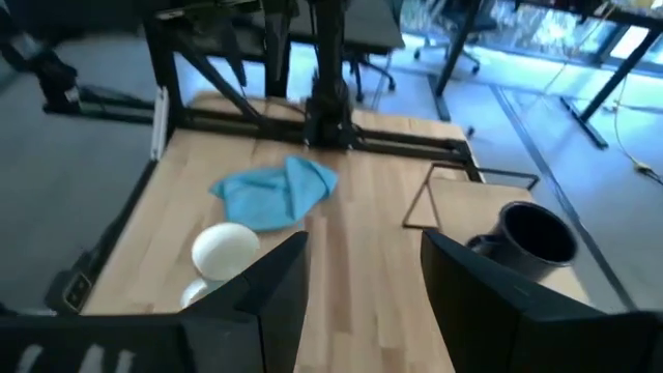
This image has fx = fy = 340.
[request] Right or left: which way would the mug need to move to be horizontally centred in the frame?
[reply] right
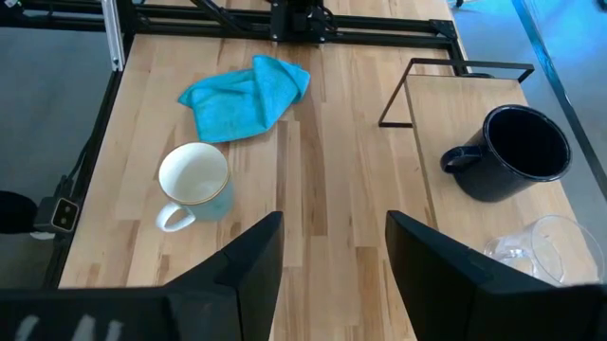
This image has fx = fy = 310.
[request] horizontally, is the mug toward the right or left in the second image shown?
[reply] right
